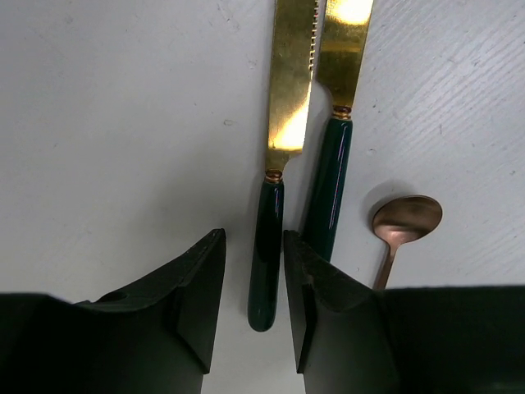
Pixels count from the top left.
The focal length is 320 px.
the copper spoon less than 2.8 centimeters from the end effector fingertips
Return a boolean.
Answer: False
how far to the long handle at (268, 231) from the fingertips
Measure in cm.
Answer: 1.0
